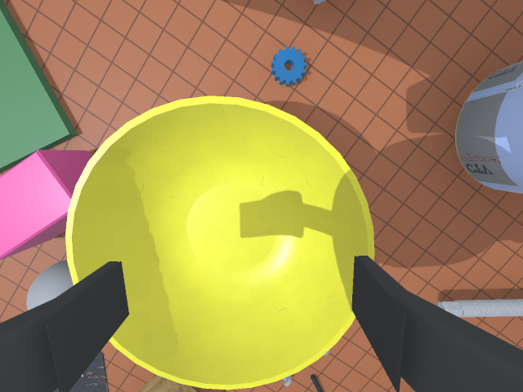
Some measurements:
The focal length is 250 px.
1. Tell me how far it is between the bowl @ (x=222, y=240) and the block @ (x=38, y=197).
99 millimetres.
2. what is distance of the block @ (x=38, y=197) to the camera
126 millimetres.
3. How much distance separates the camera from the surface at (x=138, y=106)?
154 millimetres.
4. Kindly provide the distance between the surface at (x=293, y=2) and the gear @ (x=291, y=60).
34 millimetres.
5. Give the depth of the bowl @ (x=222, y=240) relative to the camera.
164 millimetres.
